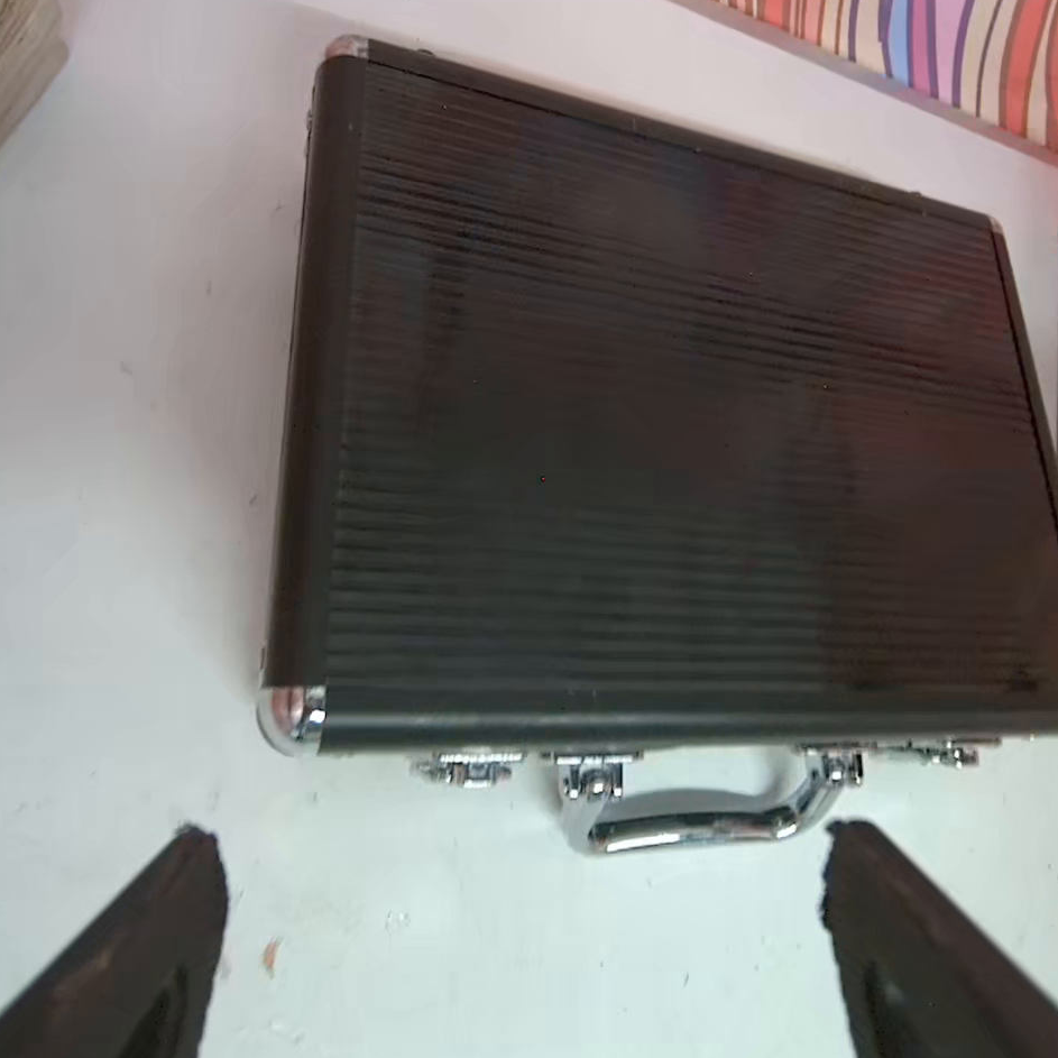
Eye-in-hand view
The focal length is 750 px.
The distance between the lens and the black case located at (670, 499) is 9.3in.
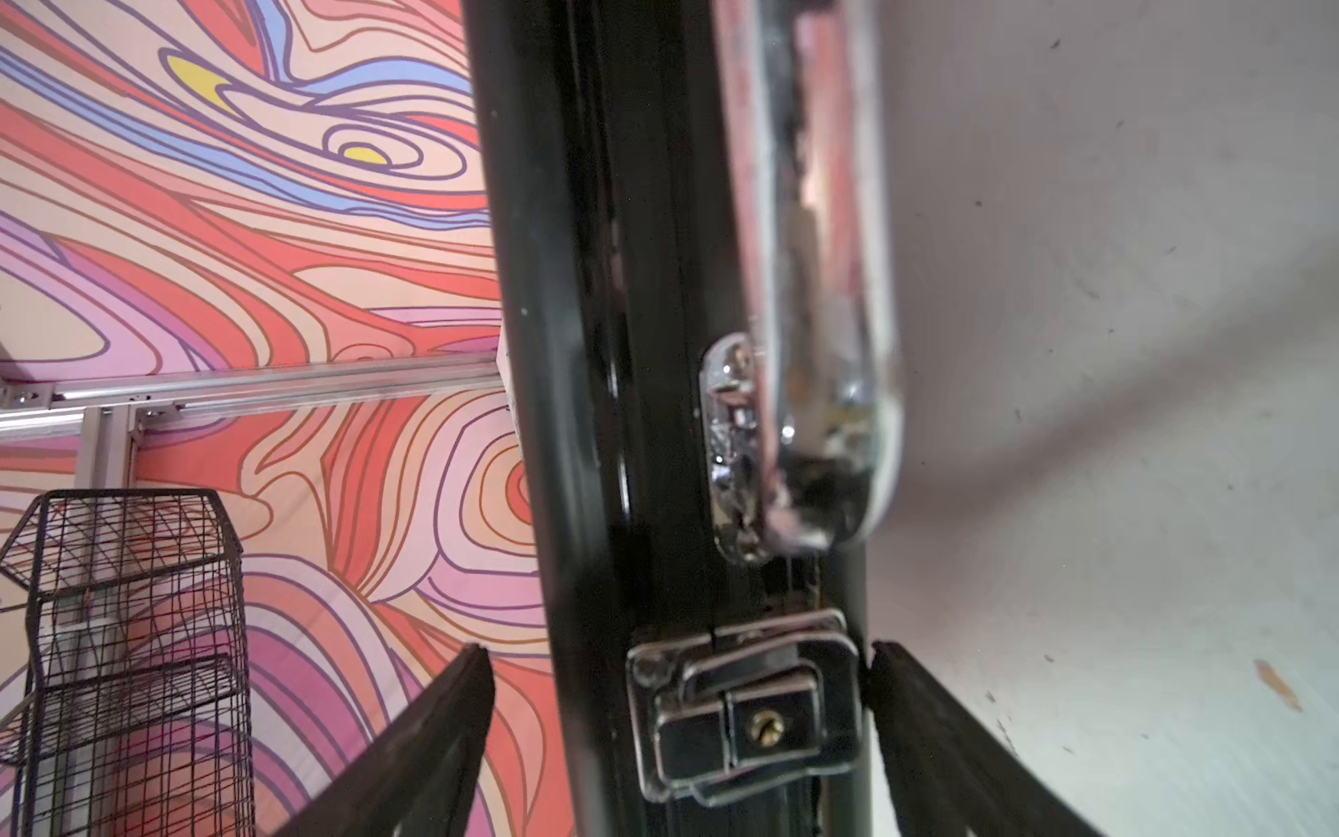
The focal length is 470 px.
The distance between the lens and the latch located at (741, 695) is 3.2in.
